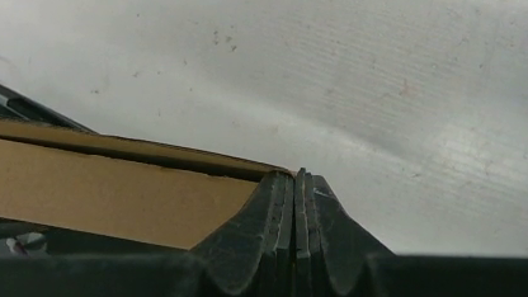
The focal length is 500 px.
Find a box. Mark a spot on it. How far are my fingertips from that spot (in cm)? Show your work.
Where the fingertips would meet: pixel (285, 157), depth ≈ 14.9 cm
Box: pixel (48, 175), depth ≈ 15.9 cm
Ahead = object depth − fingertip depth = 15.9 − 14.9 = 1.0 cm
Right of the fingertips ≈ -7.6 cm
Down from the fingertips ≈ 0.7 cm
Straight-line distance = √(ahead² + right² + down²) = √(1.0² + (-7.6)² + 0.7²) = 7.7 cm
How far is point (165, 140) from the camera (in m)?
0.41
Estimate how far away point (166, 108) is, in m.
0.40
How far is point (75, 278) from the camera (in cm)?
3.1
